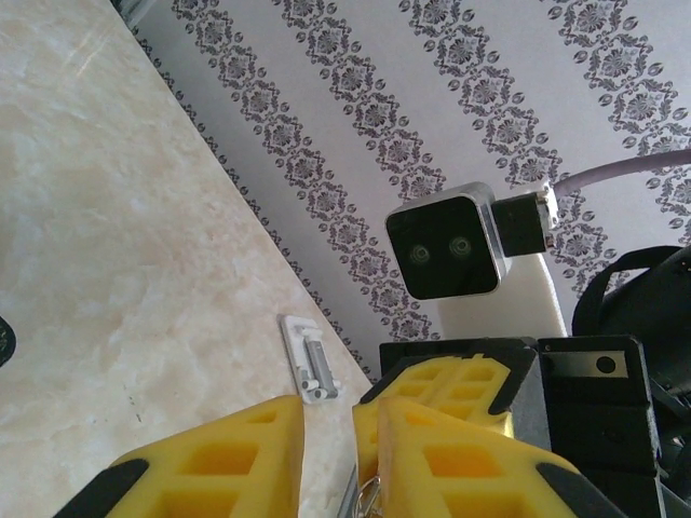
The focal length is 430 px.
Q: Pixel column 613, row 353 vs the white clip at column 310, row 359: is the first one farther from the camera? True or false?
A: False.
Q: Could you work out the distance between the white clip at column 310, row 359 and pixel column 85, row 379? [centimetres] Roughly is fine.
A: 26 cm.
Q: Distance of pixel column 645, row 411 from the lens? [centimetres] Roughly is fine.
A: 14 cm.
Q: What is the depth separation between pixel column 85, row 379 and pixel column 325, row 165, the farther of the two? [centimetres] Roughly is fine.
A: 33 cm.
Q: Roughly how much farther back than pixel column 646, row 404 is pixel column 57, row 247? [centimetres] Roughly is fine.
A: 19 cm.
